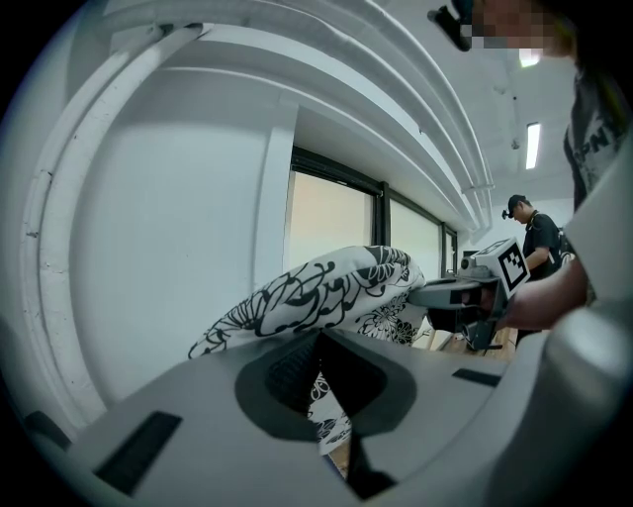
Question: Could you estimate how far the spot at pixel (240, 222) is from the camera? Use mm.
Answer: 429 millimetres

Question: Could you estimate how far the spot at pixel (309, 204) is from the camera? Use mm.
Answer: 912 millimetres

Question: Please compare the spot at pixel (272, 174) and the spot at pixel (431, 258) and say which is nearer to the camera.
Answer: the spot at pixel (272, 174)

Question: Report the depth value at the spot at pixel (257, 162). Use mm.
Answer: 451 millimetres

Question: Camera distance of the spot at pixel (310, 207)? Use mm.
Answer: 916 millimetres

